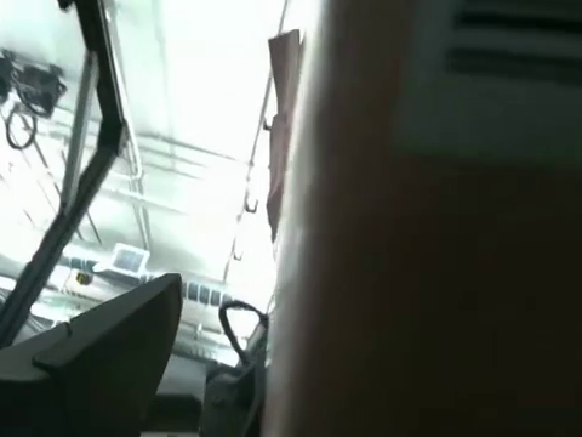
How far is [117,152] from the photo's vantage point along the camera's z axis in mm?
846

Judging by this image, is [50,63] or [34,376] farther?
[50,63]

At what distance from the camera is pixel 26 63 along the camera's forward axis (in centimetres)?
272.0

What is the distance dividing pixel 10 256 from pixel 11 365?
4.54 metres

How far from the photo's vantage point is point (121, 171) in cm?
292.7

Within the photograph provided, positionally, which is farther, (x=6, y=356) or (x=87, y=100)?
(x=87, y=100)

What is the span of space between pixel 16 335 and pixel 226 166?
2.16 meters

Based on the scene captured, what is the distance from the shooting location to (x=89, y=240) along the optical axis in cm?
364.6

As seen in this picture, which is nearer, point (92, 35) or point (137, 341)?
point (137, 341)

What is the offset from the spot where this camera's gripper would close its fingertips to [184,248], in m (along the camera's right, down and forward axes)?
(-0.942, 0.243, 3.316)

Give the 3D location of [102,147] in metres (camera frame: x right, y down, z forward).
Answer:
(-0.407, -0.153, 0.837)

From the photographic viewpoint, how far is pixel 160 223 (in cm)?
325.5

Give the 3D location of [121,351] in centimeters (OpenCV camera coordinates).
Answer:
(-3.3, 2.6, 7.5)

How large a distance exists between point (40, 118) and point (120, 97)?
2526mm

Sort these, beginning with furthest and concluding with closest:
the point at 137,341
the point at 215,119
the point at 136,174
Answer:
the point at 136,174 > the point at 215,119 > the point at 137,341

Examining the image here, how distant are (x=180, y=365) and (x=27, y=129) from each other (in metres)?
2.69

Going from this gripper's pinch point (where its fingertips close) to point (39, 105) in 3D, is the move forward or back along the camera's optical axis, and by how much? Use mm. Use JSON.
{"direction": "forward", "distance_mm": 2628}

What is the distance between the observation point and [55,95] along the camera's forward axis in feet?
8.94

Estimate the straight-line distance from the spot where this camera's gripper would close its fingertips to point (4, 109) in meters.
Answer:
3.43

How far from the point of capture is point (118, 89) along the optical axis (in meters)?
0.78

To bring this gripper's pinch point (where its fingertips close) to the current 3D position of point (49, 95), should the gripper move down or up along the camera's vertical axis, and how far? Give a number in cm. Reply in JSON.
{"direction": "up", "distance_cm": 88.2}

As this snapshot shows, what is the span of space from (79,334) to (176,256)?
11.896 feet

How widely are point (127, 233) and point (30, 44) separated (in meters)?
1.59

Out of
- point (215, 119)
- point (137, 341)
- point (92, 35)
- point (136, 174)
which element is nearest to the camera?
point (137, 341)

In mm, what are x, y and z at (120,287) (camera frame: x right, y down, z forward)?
(-1566, 630, 3558)

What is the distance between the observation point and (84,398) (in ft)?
0.21

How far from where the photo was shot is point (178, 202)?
3.04 meters
